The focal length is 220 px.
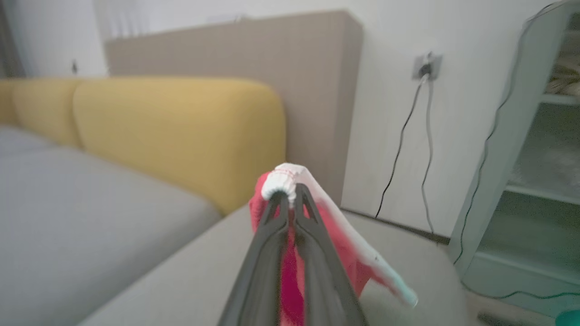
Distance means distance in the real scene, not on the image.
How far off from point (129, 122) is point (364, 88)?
97.1 centimetres

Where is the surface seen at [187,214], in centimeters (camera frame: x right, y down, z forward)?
(-28.3, 11.6, 60.7)

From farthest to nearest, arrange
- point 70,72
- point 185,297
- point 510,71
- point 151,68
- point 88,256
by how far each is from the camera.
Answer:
1. point 70,72
2. point 151,68
3. point 510,71
4. point 88,256
5. point 185,297

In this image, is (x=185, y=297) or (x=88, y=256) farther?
(x=88, y=256)

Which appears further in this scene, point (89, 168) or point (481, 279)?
point (89, 168)

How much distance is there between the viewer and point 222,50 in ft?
3.02

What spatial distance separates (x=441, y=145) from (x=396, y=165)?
0.621ft

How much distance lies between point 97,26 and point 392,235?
190.6cm

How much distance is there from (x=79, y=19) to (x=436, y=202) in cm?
234.7

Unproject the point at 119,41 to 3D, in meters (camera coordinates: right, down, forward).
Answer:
(-0.980, -0.759, 1.227)

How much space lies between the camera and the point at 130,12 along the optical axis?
136.4 cm

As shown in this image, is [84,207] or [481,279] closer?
[84,207]

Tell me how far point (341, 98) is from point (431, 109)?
0.37 metres

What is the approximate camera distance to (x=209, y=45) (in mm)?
943

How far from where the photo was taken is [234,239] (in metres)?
0.47

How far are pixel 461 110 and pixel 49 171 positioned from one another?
1.54 meters

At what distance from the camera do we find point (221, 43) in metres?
0.91

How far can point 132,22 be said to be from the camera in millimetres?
1385

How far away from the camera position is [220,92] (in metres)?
0.65

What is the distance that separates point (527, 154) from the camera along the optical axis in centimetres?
72.0

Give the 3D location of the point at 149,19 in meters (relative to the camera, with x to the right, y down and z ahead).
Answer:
(-0.911, -0.997, 1.384)

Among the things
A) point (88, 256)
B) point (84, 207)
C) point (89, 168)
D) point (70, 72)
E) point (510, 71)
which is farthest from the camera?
point (70, 72)

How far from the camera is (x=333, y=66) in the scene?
73.6 cm
